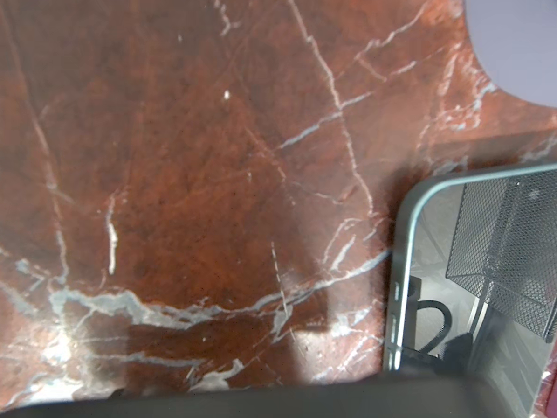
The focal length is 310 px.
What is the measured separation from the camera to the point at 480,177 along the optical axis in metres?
0.097

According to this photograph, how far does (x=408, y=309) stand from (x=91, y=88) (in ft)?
0.369

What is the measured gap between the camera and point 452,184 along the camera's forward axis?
95mm

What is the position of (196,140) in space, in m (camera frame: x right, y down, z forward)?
(-0.022, -0.016, 0.081)

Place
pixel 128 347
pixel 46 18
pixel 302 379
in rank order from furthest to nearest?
pixel 302 379
pixel 128 347
pixel 46 18

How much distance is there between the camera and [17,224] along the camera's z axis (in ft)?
0.242

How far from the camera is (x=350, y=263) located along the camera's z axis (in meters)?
0.105

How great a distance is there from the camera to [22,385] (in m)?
0.084

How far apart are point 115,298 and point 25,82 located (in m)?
0.054

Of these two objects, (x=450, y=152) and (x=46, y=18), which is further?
(x=450, y=152)

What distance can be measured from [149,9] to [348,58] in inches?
1.98

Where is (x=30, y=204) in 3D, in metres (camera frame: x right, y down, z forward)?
(-0.062, -0.001, 0.074)

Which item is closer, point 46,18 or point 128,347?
point 46,18

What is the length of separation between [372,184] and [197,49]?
0.061 meters

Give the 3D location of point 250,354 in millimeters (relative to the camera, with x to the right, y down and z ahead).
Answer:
(-10, 46, 103)

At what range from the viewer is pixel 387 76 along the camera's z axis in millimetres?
92

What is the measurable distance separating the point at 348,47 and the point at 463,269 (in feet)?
0.256

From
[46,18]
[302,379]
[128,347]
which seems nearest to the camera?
[46,18]

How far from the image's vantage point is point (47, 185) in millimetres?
74

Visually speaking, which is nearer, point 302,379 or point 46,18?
point 46,18

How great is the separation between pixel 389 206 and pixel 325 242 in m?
0.023

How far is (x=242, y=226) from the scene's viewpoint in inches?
3.57

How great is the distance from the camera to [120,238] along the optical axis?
8.2 centimetres
